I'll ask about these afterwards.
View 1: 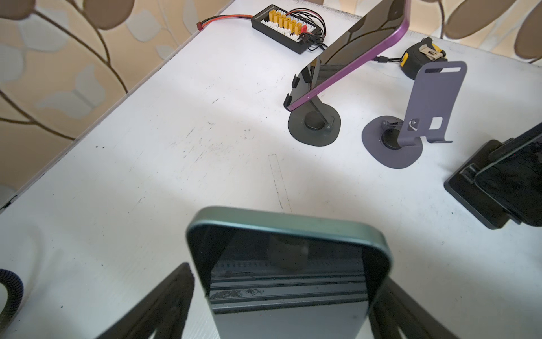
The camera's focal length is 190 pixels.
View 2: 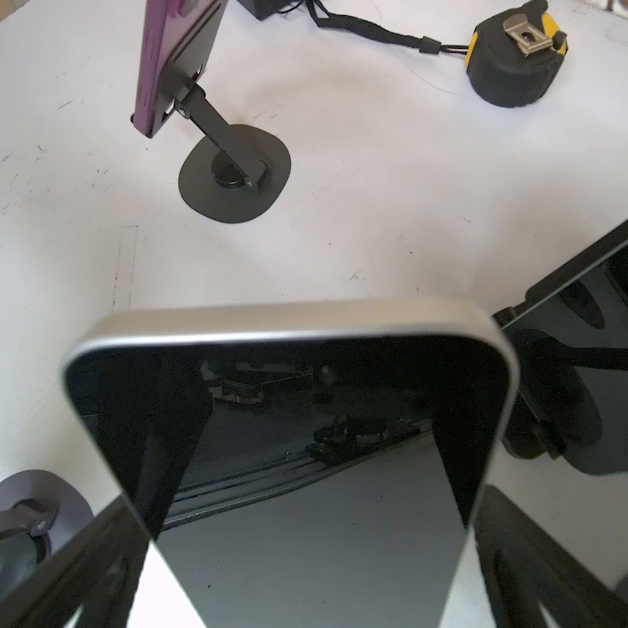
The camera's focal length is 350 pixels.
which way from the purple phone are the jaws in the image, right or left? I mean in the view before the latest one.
left
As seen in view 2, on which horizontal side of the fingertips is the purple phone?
left
